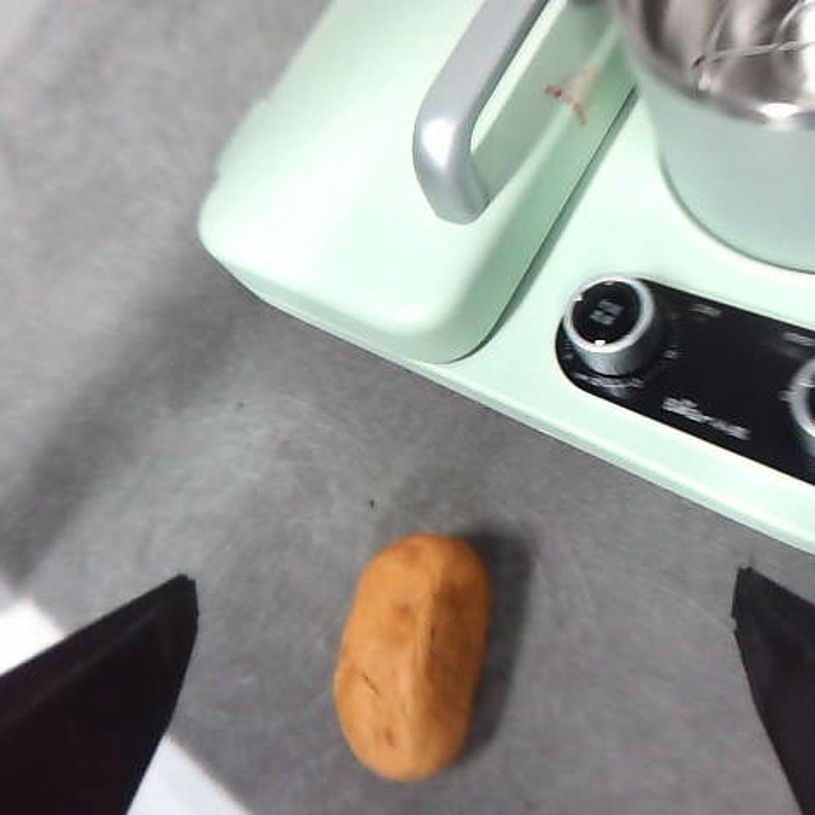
Width-wise, the potato at [418, 622] comes in at fifty-seven millimetres.
Judging from the image, the potato at [418, 622] is about ninety-one millimetres long.
